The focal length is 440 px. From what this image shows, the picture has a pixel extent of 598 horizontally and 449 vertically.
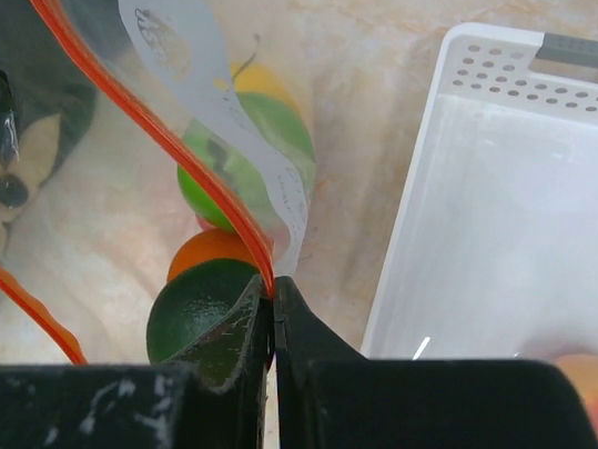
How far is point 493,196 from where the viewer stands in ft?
1.20

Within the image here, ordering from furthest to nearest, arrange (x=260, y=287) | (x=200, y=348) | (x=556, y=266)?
(x=556, y=266), (x=260, y=287), (x=200, y=348)

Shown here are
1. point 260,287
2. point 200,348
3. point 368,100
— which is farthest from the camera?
point 368,100

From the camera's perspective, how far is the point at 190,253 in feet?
0.79

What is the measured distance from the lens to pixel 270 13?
0.42 m

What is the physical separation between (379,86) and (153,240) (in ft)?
0.82

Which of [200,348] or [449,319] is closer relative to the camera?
[200,348]

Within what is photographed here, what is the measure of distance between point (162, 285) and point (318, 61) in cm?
25.1

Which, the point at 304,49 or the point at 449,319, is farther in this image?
the point at 304,49

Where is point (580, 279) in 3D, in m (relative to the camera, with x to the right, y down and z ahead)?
(0.221, 0.043, 0.346)

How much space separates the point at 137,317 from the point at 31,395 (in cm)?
38.2

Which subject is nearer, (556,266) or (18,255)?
(556,266)

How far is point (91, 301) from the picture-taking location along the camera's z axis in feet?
1.29

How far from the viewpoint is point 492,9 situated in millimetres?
394

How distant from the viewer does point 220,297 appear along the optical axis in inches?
8.02

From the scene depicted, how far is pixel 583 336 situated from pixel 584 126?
0.558ft

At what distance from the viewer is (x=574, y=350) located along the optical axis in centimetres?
33.8

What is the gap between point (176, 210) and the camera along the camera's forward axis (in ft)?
1.30

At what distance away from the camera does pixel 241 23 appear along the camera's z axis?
0.42 metres

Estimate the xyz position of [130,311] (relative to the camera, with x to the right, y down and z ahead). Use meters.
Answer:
(-0.153, 0.079, 0.387)

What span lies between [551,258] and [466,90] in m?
0.15

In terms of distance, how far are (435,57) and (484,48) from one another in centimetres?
8.4

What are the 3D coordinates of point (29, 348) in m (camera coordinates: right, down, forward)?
(-0.251, 0.115, 0.393)
